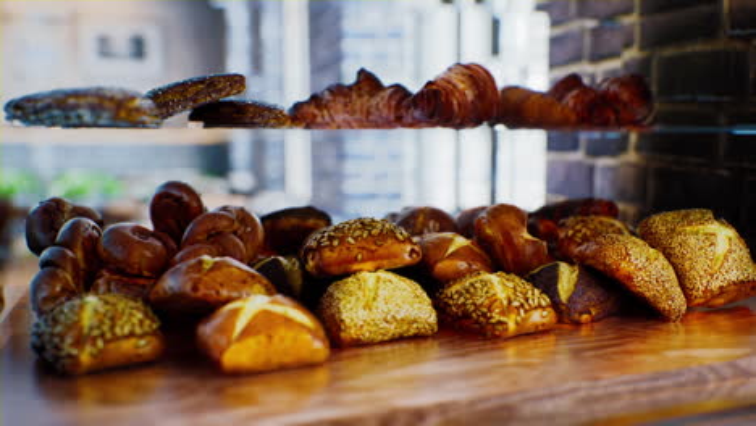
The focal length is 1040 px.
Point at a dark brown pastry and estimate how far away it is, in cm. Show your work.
Location: (97, 334)
Endpoints: (31, 339), (159, 329)
Apparent size = √((159 − 31)² + (339 − 329)²) = 128 px
True size ≈ 9.2 cm
Depth = focal length × true size ÷ apparent size = 1040 × 9.2 ÷ 128 = 74.8 cm
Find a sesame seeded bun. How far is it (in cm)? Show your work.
Location: (359, 247)
Endpoints: (301, 252), (419, 246)
Apparent size = √((419 − 301)² + (252 − 246)²) = 118 px
True size ≈ 9.6 cm
Depth = focal length × true size ÷ apparent size = 1040 × 9.6 ÷ 118 = 84.6 cm
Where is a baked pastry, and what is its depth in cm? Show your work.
Location: (262, 336)
Endpoints: (197, 334), (325, 336)
Apparent size = √((325 − 197)² + (336 − 334)²) = 128 px
True size ≈ 9.2 cm
Depth = focal length × true size ÷ apparent size = 1040 × 9.2 ÷ 128 = 74.8 cm
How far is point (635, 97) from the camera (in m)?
1.052
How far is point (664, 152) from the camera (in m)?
1.180
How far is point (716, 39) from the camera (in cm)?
108.6
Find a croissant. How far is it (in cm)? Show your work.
Location: (354, 105)
Endpoints: (289, 113), (409, 97)
Apparent size = √((409 − 289)² + (113 − 97)²) = 121 px
True size ≈ 11.3 cm
Depth = focal length × true size ÷ apparent size = 1040 × 11.3 ÷ 121 = 97.1 cm
